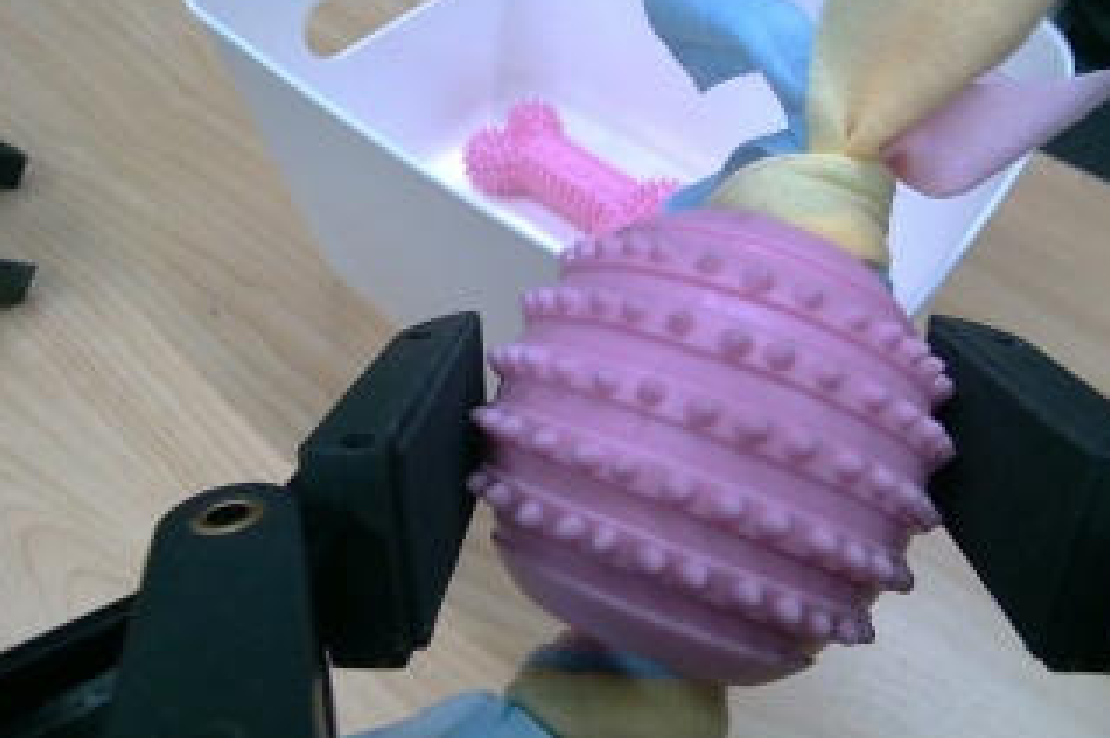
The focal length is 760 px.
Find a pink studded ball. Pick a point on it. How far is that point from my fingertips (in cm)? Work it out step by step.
Where the fingertips would meet: at (699, 386), depth ≈ 11.2 cm
Pink studded ball: at (719, 442), depth ≈ 7.3 cm
Forward = object depth - fingertip depth = 7.3 - 11.2 = -3.9 cm
Right of the fingertips ≈ -0.1 cm
Down from the fingertips ≈ 0.3 cm
Straight-line distance = sqrt(forward^2 + right^2 + down^2) = sqrt((-3.9)^2 + (-0.1)^2 + 0.3^2) = 3.9 cm
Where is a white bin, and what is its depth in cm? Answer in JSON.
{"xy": [533, 33], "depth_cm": 38.7}
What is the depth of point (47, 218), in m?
0.376
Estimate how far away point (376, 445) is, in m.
0.070
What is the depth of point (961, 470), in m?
0.090
